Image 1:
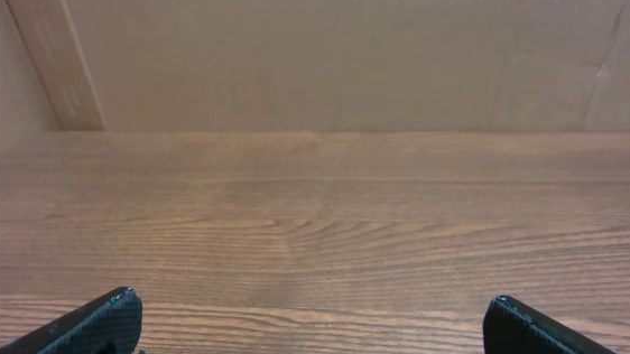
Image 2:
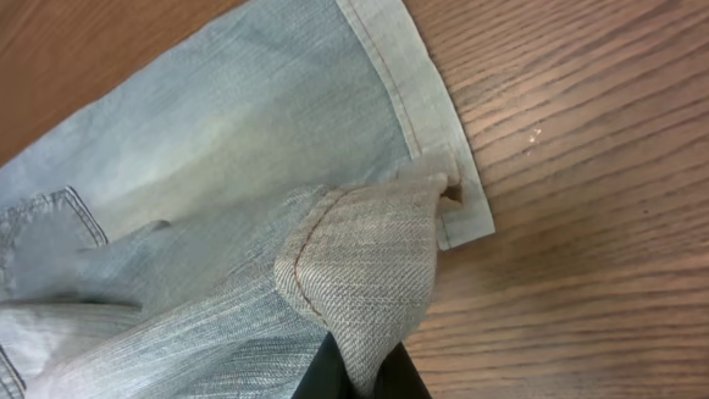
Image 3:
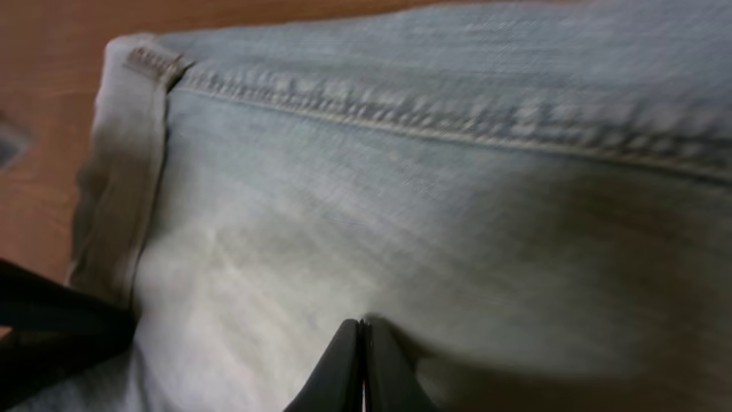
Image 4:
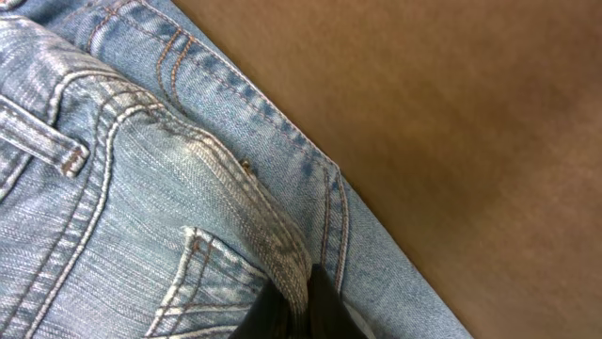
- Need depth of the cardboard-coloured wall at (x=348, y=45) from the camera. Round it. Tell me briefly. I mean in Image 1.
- 56 cm.
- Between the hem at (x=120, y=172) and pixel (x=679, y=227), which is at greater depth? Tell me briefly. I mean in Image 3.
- The hem at (x=120, y=172).
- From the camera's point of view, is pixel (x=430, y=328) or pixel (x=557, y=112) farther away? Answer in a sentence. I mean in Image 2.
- Pixel (x=430, y=328) is deeper.
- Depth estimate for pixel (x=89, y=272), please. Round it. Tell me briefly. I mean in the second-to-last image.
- Estimated at 20 cm.
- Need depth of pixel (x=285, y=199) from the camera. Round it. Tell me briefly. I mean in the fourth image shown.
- Estimated at 11 cm.
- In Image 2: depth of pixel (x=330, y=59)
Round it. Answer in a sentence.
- It's roughly 26 cm from the lens.
